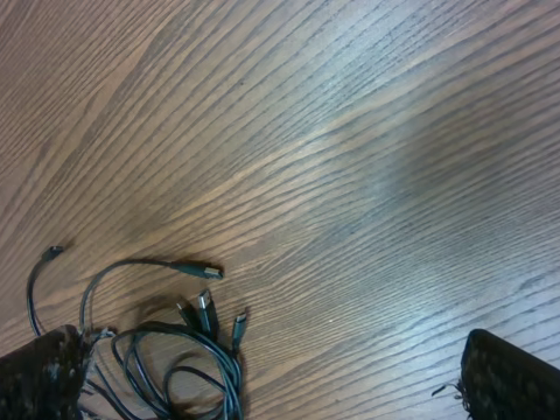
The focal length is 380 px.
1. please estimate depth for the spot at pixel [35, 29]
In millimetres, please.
313
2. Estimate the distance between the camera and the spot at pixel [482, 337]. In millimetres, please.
89
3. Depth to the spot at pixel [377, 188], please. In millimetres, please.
268
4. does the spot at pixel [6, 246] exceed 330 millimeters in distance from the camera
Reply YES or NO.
YES.
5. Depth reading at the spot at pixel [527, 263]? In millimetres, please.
253
